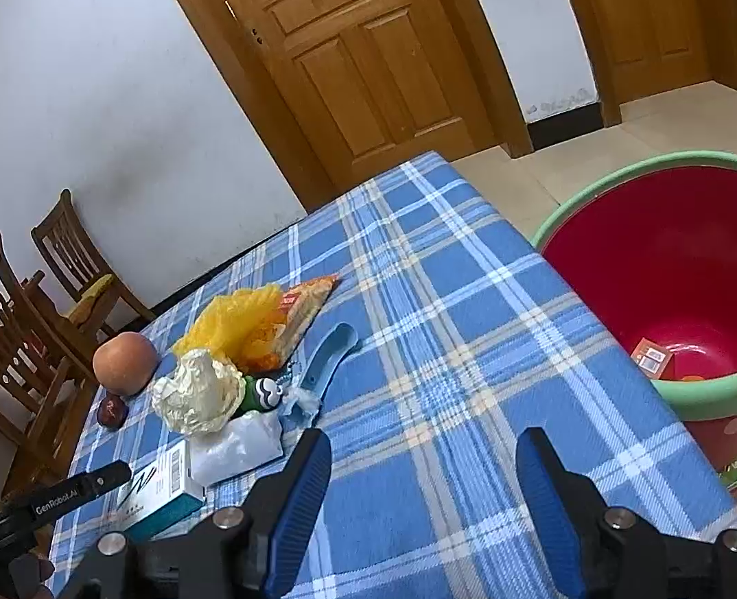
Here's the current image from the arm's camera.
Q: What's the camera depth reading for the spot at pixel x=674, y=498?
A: 11.9 centimetres
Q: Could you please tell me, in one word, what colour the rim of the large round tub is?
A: Green
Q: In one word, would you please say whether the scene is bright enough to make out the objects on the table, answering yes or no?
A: Yes
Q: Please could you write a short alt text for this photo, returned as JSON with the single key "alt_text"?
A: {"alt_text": "A gripper's two jaws over a table with a plaid cloth, with assorted items piled on the left and a large round tub on the right."}
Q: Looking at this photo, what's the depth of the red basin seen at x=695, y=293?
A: 35.5 centimetres
